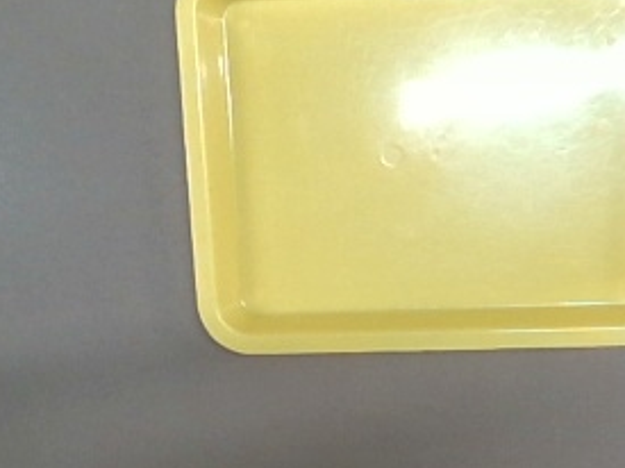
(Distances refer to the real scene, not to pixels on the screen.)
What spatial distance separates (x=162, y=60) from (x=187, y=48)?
34mm

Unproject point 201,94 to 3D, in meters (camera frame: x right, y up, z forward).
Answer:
(-0.072, 0.092, 0.615)

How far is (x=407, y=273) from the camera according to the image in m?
0.619

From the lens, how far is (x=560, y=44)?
0.592 metres

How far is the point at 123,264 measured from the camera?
65.4cm

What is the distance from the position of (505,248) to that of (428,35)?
0.504 feet

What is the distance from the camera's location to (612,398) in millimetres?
598

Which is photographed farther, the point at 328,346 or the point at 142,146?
the point at 142,146

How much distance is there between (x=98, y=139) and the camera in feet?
2.137

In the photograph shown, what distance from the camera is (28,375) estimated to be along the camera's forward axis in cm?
67.2

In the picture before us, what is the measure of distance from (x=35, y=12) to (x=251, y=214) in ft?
0.667

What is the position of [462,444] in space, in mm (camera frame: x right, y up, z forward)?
(108, -152, 619)

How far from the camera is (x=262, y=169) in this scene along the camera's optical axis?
24.85 inches

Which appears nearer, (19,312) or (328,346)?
(328,346)

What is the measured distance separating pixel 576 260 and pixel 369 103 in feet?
0.587

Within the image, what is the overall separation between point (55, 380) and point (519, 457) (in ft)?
1.138

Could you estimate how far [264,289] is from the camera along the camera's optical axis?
63.6cm

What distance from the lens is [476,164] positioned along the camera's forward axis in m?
0.606

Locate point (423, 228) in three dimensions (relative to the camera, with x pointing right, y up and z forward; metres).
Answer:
(0.078, 0.003, 0.615)

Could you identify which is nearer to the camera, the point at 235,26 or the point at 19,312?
the point at 235,26

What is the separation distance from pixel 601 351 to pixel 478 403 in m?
0.095
